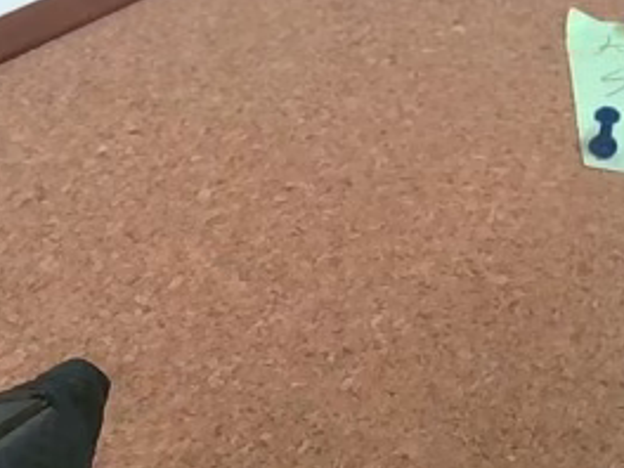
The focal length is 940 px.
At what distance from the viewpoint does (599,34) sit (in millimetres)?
295

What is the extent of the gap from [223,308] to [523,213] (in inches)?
3.15

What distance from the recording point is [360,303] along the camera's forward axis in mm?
207

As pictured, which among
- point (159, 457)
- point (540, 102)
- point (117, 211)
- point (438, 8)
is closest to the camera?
point (159, 457)

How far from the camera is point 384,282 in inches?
8.36

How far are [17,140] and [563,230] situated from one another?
5.51 inches

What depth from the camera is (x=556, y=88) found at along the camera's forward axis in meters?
0.272

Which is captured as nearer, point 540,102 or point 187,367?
point 187,367

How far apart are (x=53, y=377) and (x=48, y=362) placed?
0.315 ft

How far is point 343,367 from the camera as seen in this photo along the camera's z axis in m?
0.193

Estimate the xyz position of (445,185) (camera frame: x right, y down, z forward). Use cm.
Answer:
(3.4, -1.2, 23.8)

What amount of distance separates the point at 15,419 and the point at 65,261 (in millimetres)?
134

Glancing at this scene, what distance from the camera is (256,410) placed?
0.185 meters

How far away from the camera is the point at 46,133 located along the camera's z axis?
246 mm

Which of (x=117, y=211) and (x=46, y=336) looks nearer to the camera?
(x=46, y=336)

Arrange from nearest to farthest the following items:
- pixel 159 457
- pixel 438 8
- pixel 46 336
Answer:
pixel 159 457, pixel 46 336, pixel 438 8

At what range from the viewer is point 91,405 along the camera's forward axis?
0.333 ft

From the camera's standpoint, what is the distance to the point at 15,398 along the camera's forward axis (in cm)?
9.1

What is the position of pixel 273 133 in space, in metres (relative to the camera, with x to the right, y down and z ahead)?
(-0.010, -0.026, 0.250)

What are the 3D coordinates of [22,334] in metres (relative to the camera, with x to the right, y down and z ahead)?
(-0.061, 0.022, 0.197)

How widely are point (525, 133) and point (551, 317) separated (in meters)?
0.068

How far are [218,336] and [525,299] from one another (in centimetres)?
7.0

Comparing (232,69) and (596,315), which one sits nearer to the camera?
(596,315)
